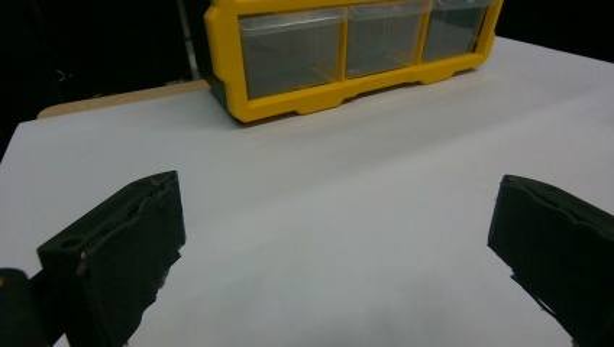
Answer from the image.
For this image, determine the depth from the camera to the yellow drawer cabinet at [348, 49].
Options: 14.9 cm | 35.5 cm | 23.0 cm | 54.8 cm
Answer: 35.5 cm
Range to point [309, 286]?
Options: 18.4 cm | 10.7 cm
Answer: 18.4 cm
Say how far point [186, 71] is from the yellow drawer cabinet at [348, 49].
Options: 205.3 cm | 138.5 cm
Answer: 138.5 cm
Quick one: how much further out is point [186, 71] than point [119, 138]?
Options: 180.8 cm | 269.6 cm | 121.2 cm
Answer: 121.2 cm
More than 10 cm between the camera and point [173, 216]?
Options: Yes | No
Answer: No
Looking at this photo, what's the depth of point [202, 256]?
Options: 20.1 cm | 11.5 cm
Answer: 20.1 cm
